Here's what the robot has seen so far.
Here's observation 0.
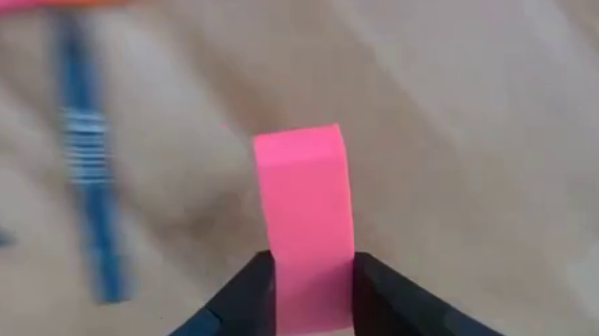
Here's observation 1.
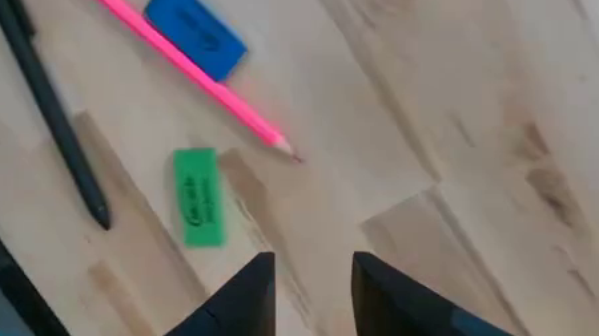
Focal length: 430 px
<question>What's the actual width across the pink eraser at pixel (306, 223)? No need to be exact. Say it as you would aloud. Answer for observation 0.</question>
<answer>nineteen millimetres</answer>
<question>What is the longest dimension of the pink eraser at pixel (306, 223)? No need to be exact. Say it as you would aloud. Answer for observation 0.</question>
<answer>forty-nine millimetres</answer>
